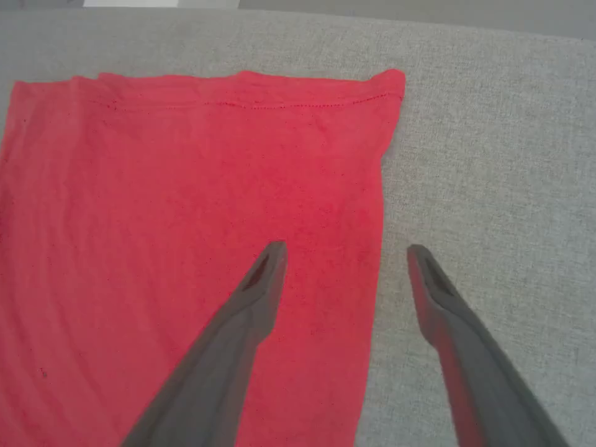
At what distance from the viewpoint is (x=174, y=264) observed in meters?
0.223

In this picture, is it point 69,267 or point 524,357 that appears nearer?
point 524,357

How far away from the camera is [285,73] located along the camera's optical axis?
0.230 m

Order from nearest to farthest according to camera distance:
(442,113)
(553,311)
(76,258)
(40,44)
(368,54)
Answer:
(553,311) → (442,113) → (368,54) → (76,258) → (40,44)

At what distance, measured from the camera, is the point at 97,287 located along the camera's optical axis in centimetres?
23.4

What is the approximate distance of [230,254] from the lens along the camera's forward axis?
0.698ft

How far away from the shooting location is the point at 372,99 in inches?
8.07

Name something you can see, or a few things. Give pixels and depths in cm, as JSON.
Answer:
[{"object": "stitched hem", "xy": [236, 103], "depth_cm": 23.3}]

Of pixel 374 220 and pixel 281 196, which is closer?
pixel 374 220

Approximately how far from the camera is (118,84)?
0.265m

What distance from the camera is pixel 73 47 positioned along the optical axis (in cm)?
29.7

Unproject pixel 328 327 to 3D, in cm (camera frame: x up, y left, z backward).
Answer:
(-6.4, -1.9, -18.7)

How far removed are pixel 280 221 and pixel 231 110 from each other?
94mm

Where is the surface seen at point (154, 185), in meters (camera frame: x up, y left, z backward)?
(0.028, 0.105, -0.242)

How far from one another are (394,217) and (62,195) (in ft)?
0.825

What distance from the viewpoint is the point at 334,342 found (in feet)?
0.608

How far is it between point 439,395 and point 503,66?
0.692ft

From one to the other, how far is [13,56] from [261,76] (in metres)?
0.271
